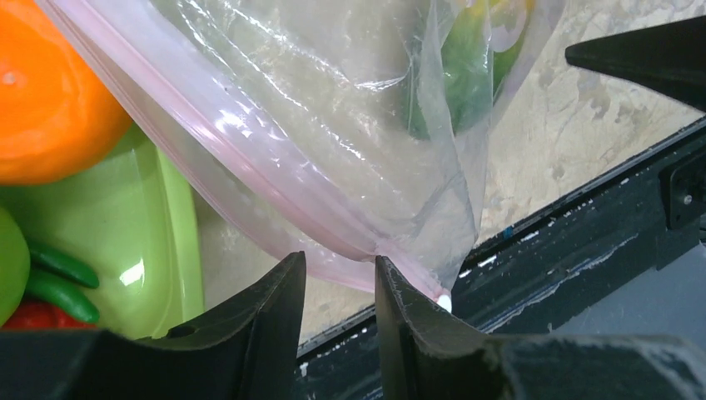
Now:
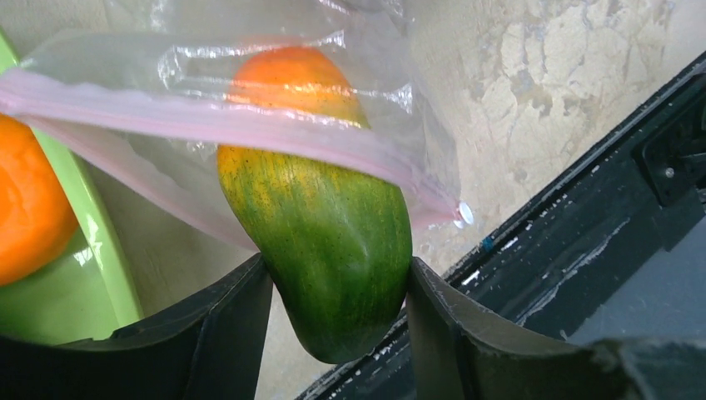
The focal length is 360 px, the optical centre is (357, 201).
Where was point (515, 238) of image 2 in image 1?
[536, 232]
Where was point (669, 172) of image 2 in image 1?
[687, 199]
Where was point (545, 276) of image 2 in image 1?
[550, 272]
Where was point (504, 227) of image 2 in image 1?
[527, 219]
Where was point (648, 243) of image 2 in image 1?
[645, 260]
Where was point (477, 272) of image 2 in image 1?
[494, 257]
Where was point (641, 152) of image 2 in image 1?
[670, 174]
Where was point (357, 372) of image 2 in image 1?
[363, 330]
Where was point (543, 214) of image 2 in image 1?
[566, 214]
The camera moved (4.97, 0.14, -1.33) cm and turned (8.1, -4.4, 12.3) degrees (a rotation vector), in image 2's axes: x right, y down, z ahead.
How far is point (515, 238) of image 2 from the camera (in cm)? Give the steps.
Same point in image 1: (536, 232)
Lens distortion: small
Without the rotation = (536, 232) rotated by (-8.1, 4.4, -12.3) degrees = (583, 242)
Disparity in x = 583 - 515 = 68 px
Pixels from centre = 583 - 357 = 226 px
Depth = (focal length * move right - pixels from centre * move ahead) / disparity = (360 * 4.97 - 226 * (-1.33)) / 68 = (1789.2 - (-300.58)) / 68 = 2089.78 / 68 = 30.7 cm
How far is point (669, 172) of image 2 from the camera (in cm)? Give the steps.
Same point in image 1: (687, 199)
Lens distortion: small
Without the rotation = (687, 199) rotated by (-8.1, 4.4, -12.3) degrees = (737, 173)
Disparity in x = 737 - 669 = 68 px
Pixels from centre = 737 - 357 = 380 px
Depth = (focal length * move right - pixels from centre * move ahead) / disparity = (360 * 4.97 - 380 * (-1.33)) / 68 = (1789.2 - (-505.4)) / 68 = 2294.6 / 68 = 33.7 cm
